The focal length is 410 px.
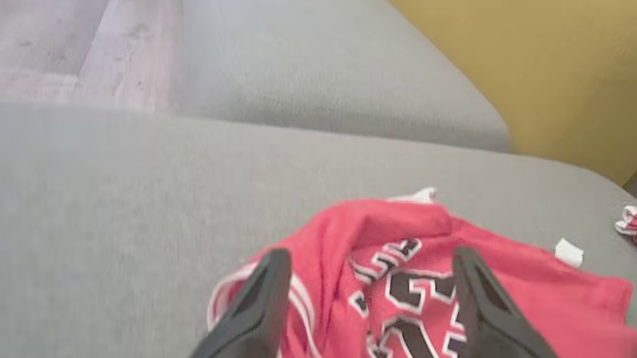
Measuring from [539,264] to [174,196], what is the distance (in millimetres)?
294

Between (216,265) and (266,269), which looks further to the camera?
(216,265)

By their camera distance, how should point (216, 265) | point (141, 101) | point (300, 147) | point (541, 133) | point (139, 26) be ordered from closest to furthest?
point (216, 265), point (300, 147), point (541, 133), point (141, 101), point (139, 26)

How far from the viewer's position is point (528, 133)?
2.545 feet

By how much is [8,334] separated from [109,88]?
1033mm

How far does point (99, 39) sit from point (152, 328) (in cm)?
131.4

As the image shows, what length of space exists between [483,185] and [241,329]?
0.42m

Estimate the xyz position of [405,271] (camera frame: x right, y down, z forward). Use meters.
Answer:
(0.057, 0.062, 0.262)

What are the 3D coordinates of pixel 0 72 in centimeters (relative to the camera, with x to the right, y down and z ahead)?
(-74.4, -24.8, 105.7)

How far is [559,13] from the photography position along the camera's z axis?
742mm

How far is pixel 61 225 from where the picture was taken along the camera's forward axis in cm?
26.5

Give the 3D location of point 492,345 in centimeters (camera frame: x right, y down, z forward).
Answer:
(3.5, 3.3, 7.5)

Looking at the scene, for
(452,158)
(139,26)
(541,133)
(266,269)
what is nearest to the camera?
(266,269)

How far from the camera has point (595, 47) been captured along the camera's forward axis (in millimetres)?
666

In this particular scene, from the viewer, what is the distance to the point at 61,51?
120.5 cm

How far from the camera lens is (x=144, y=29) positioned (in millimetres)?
1466

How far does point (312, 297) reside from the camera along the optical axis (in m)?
0.20

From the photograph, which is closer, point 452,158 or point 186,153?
point 186,153

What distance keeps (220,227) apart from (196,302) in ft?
0.21

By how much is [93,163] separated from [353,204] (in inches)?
7.76

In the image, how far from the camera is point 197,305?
9.42 inches

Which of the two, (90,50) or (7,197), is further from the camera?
(90,50)

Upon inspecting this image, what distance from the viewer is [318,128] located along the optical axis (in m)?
0.61
